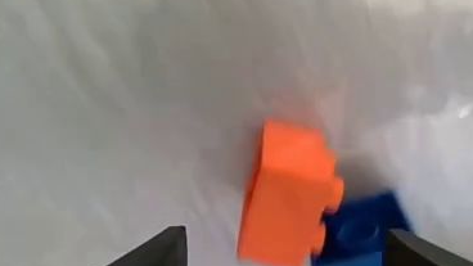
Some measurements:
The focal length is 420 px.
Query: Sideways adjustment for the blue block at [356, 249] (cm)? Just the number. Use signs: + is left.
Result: -2.1
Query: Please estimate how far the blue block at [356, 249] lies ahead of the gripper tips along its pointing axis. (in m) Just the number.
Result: 0.016
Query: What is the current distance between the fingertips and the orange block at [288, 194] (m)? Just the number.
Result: 0.014
